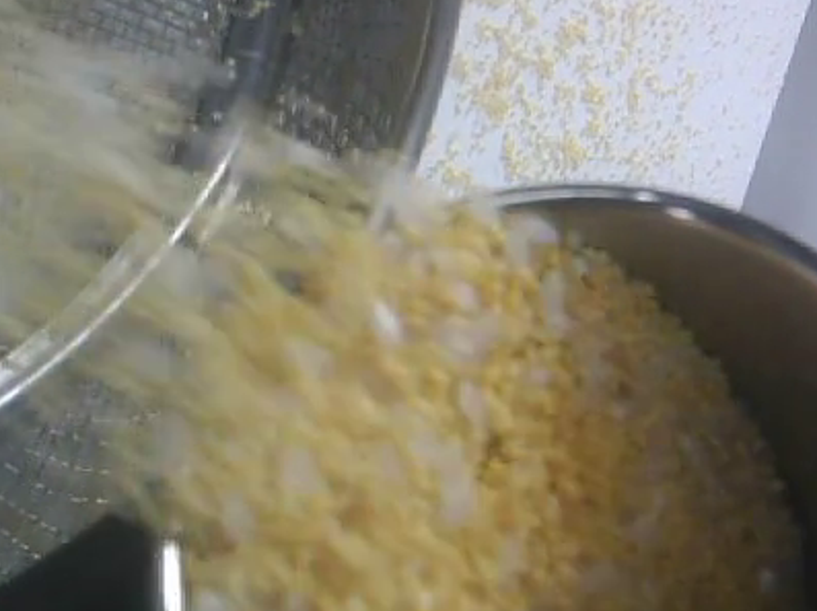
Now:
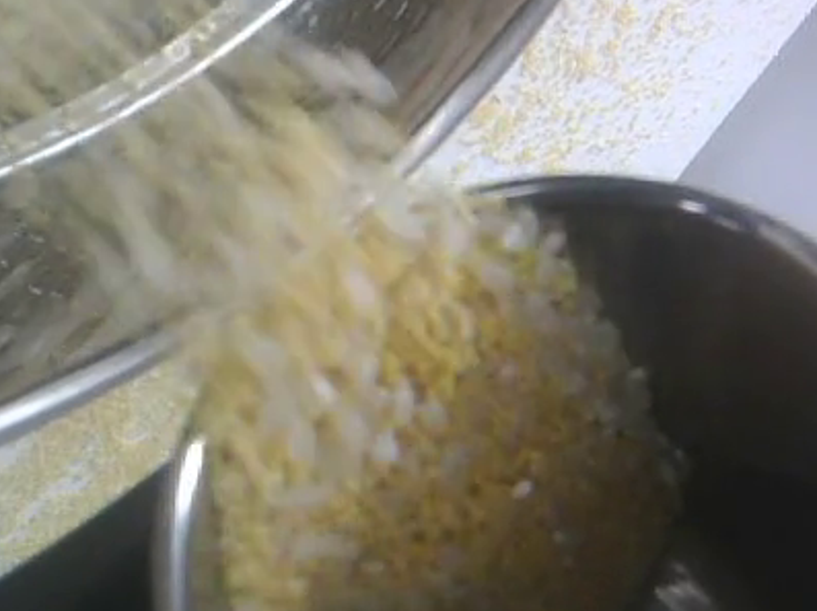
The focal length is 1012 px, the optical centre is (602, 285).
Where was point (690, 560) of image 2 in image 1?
on the gripper
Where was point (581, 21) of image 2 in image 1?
[549, 113]
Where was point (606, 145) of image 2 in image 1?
hidden
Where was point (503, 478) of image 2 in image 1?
moved
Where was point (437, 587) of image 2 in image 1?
moved
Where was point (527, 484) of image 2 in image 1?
moved
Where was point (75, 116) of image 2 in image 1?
[64, 328]
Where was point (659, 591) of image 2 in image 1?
on the gripper
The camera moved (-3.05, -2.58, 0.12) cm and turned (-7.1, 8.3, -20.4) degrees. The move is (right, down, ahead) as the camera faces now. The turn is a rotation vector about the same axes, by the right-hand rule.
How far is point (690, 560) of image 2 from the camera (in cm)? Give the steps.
In image 1: it moves with the camera, so can't triangulate
Estimated depth ≈ 9.5 cm
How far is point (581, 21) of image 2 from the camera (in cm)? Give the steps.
In image 1: (549, 113)
Lens distortion: small
With the camera's turn undone = (549, 113) rotated by (7.1, -8.3, 20.4) degrees = (489, -55)
Shift in x = 489 - 581 = -92 px
Pixels from centre = 489 - 602 = -113 px
Depth = (focal length × move right - pixels from centre × move ahead) / shift = (1012 × (-3.05) - (-113) × 0.12) / (-92) = (-3086.6 - (-13.56)) / (-92) = -3073.04 / (-92) = 33.4 cm
